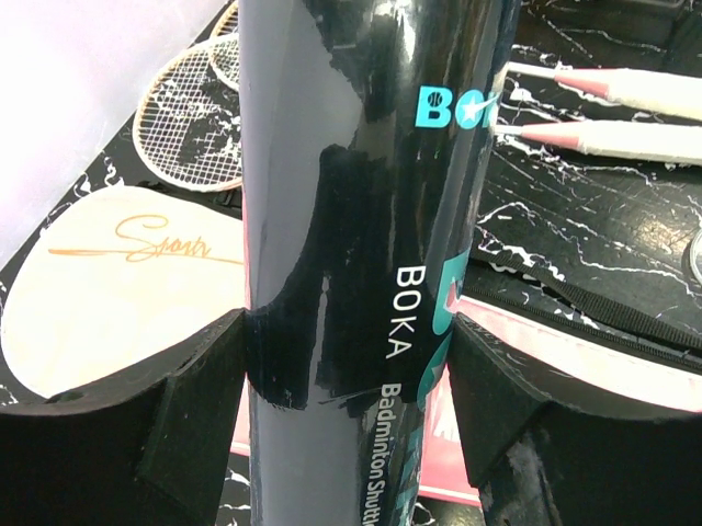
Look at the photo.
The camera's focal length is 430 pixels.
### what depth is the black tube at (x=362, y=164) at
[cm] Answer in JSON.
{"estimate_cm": 9.0}

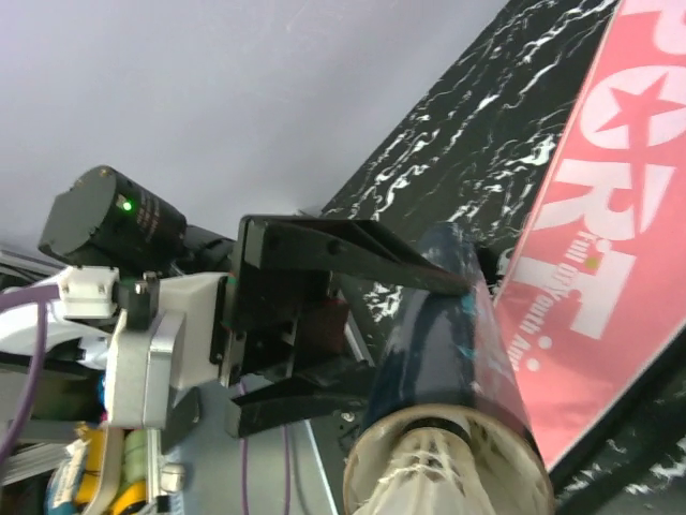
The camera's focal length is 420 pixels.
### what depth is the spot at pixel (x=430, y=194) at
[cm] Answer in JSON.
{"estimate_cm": 47.5}

